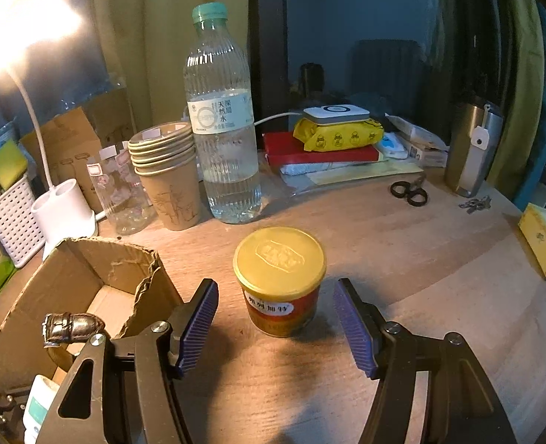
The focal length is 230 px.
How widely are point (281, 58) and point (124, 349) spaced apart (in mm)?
454

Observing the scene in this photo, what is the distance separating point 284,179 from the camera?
330 mm

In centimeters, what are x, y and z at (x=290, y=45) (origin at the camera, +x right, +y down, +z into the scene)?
(3.6, -37.2, 37.7)

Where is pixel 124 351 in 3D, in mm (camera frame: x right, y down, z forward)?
(-54, 47, 61)

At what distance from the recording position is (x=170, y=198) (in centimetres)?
22.3

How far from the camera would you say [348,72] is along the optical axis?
0.436m

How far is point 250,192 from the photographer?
0.247 meters

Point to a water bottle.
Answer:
[223, 146]

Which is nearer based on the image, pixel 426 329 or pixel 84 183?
pixel 426 329

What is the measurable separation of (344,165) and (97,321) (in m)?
0.359

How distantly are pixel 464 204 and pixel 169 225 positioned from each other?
42.0 cm

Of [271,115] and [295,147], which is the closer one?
[295,147]

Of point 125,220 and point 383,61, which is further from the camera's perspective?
point 383,61

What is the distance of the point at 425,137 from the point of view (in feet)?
1.076

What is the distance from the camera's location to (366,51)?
40.8 cm

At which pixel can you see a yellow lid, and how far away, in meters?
(280,279), 0.123 meters

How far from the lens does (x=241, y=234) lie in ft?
0.807

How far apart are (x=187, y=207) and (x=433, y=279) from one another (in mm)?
268

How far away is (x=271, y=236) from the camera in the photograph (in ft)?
0.486

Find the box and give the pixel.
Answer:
(38, 294)

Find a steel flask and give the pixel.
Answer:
(472,149)
